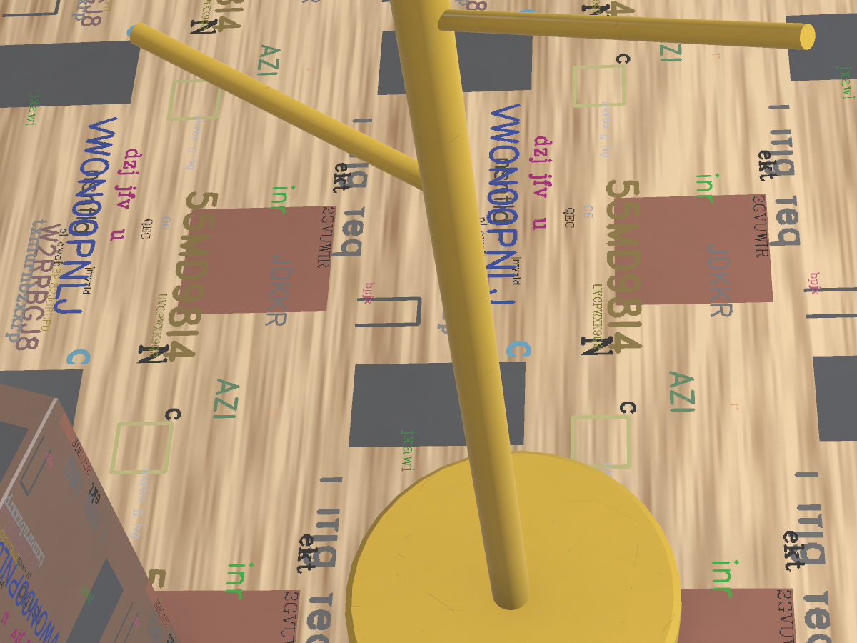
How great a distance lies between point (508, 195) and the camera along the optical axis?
88.5cm

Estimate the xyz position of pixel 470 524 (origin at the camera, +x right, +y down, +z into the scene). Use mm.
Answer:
(17, 83, 773)

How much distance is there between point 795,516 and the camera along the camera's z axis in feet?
2.542

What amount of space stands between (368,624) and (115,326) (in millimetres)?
203

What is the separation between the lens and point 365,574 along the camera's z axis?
2.510ft

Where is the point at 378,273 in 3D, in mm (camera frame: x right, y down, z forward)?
(-23, -22, 867)

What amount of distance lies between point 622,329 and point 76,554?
0.962ft

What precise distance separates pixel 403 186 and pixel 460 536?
0.647 ft

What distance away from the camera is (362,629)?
2.465ft

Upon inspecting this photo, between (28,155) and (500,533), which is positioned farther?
(28,155)

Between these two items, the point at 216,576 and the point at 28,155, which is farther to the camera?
the point at 28,155

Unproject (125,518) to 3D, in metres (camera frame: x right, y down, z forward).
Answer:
(-0.130, 0.084, 0.808)

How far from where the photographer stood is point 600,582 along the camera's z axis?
0.752 m

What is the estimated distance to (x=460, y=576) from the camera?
0.760 meters

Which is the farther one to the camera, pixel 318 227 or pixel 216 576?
pixel 318 227

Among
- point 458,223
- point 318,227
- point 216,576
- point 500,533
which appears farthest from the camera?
point 318,227

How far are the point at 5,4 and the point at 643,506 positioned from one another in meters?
0.451

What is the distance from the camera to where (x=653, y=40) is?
0.426 m

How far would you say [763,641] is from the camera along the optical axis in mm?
746

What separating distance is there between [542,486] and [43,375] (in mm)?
238

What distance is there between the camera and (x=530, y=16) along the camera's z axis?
452 mm

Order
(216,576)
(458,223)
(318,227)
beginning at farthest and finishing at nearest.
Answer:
(318,227) > (216,576) > (458,223)

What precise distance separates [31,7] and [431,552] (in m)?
0.399
